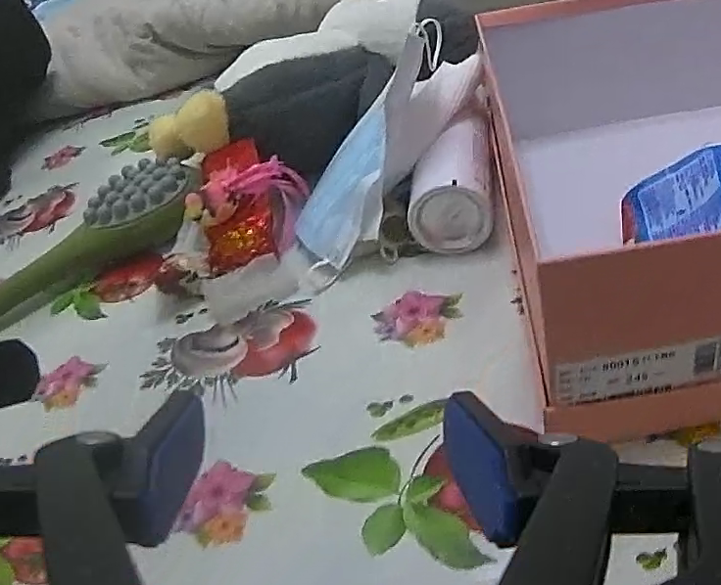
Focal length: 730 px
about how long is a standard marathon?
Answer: a marathon is about 42.2 kilometres long.
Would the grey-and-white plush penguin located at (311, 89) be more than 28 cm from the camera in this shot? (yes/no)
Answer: yes
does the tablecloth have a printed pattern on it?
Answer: yes, it does
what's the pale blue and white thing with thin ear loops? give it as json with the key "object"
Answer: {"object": "face mask"}
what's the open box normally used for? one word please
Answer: storage
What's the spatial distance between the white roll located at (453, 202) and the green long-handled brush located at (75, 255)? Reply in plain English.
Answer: Best guess: 31.9 cm.
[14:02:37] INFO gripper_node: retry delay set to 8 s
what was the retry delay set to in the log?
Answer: 8 s
